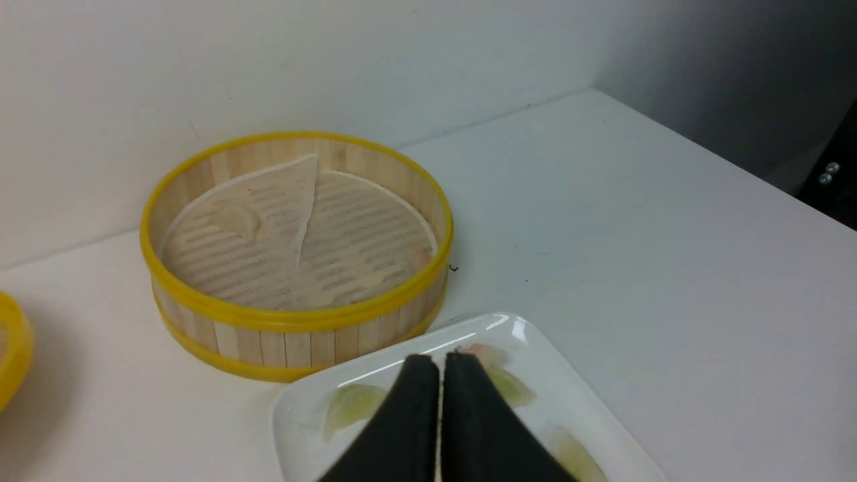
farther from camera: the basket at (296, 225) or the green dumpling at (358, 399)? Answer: The basket is the more distant one.
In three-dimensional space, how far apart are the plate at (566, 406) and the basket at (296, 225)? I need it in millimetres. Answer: The distance is about 282 millimetres.
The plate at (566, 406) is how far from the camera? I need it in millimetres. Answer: The plate at (566, 406) sits about 471 millimetres away.
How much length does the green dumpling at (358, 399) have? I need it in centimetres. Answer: 4.7 centimetres, roughly.
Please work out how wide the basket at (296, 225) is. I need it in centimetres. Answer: That'd be about 25.4 centimetres.
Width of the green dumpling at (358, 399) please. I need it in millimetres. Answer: Close to 27 millimetres.
